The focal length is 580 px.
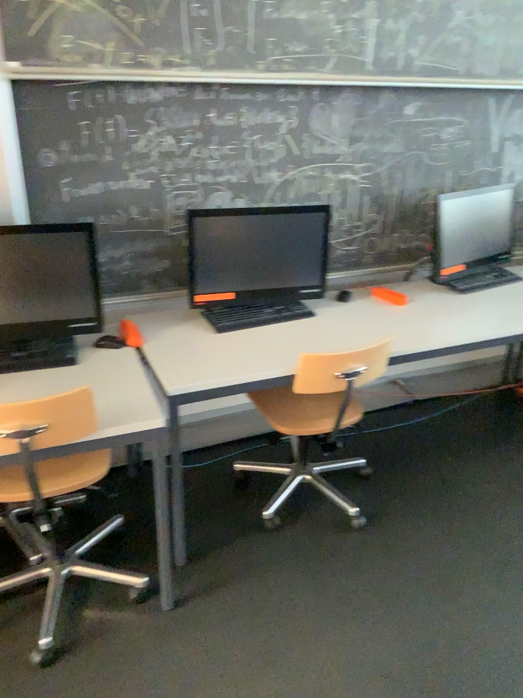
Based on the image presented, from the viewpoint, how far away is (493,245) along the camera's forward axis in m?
2.82

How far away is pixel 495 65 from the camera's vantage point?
261 centimetres

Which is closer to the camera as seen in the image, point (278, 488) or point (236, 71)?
point (236, 71)

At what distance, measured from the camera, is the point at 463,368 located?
3402mm

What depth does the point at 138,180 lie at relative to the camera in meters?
2.29

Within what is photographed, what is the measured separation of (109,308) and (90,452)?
829 millimetres

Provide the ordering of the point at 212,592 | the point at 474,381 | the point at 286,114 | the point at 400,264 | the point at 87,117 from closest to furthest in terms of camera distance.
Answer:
the point at 212,592 < the point at 87,117 < the point at 286,114 < the point at 400,264 < the point at 474,381

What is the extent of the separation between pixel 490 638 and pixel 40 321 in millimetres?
1792

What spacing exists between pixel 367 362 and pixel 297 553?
0.77 meters

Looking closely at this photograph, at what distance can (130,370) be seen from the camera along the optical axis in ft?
6.25

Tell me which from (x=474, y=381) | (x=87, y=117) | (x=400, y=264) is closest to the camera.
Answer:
(x=87, y=117)

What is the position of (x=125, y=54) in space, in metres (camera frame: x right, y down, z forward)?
(-0.47, -0.99, 2.01)

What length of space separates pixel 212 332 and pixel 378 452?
43.2 inches

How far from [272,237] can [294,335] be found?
408 millimetres

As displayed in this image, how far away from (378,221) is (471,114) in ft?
2.19

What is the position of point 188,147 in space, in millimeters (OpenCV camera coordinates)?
(-290, -775, 2316)

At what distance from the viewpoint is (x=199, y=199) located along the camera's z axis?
2.42 meters

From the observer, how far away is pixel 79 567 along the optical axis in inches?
80.4

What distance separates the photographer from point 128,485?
8.27 feet

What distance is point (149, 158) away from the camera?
7.47 ft

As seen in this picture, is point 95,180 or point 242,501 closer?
point 95,180

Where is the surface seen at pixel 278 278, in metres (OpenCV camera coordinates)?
(0.07, -0.26, 2.38)

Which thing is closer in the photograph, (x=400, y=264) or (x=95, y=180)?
(x=95, y=180)
